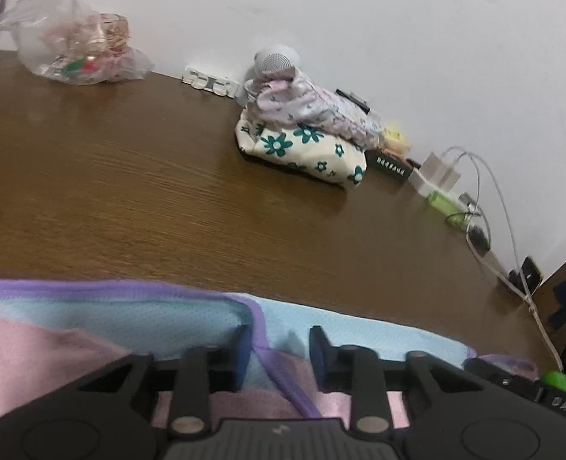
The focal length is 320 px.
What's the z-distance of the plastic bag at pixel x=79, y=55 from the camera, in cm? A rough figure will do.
approximately 32 cm

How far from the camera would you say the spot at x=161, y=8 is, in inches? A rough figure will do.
approximately 17 in

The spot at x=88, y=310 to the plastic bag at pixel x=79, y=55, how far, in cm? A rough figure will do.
approximately 40 cm

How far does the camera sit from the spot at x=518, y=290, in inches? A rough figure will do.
approximately 18 in

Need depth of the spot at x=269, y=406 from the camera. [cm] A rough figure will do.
approximately 14 cm

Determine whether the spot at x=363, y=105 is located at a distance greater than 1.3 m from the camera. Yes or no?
no

